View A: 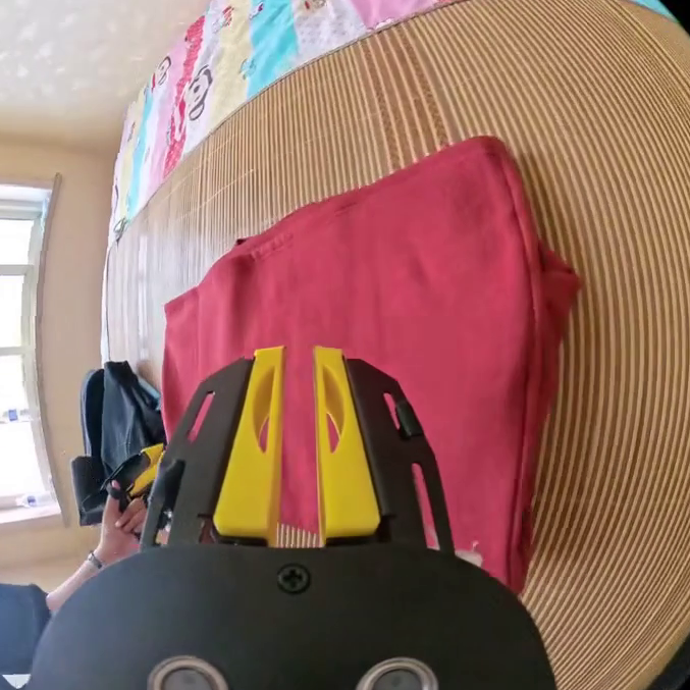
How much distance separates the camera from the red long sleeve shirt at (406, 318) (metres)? 0.246 m
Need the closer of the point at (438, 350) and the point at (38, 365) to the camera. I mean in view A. the point at (438, 350)
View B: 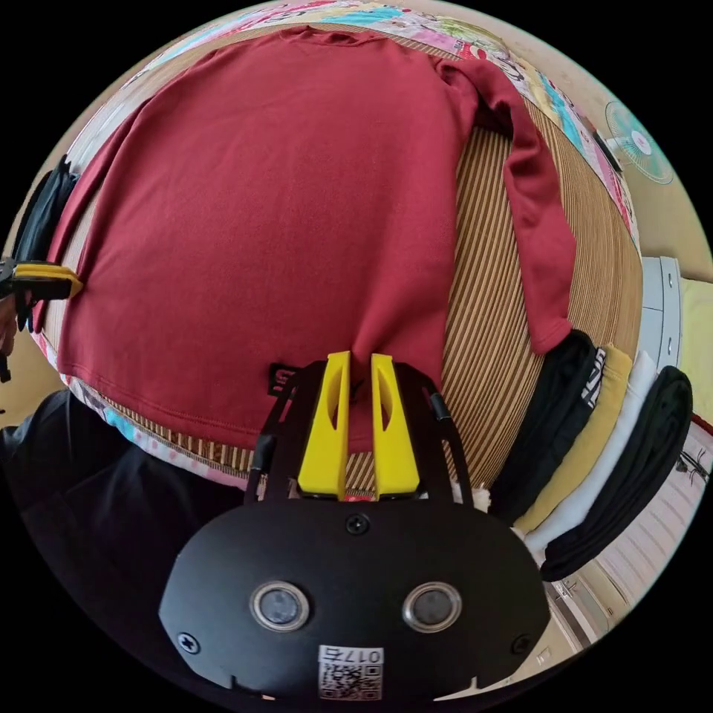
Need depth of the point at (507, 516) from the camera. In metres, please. 0.227 m
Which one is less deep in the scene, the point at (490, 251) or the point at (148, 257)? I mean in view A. the point at (490, 251)
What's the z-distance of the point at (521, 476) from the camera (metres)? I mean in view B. 0.223 m
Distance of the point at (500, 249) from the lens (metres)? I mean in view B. 0.159 m
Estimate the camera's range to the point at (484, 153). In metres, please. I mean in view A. 0.204 m
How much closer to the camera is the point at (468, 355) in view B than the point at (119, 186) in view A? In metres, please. 0.680 m
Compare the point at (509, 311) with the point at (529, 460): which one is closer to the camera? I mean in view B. the point at (509, 311)
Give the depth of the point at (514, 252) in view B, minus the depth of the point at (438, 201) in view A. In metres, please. -0.067 m
